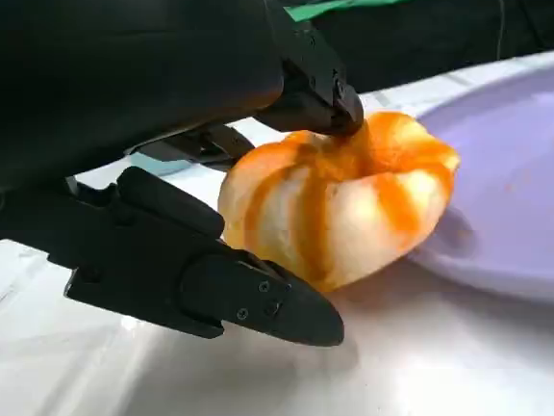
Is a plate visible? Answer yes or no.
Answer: Yes.
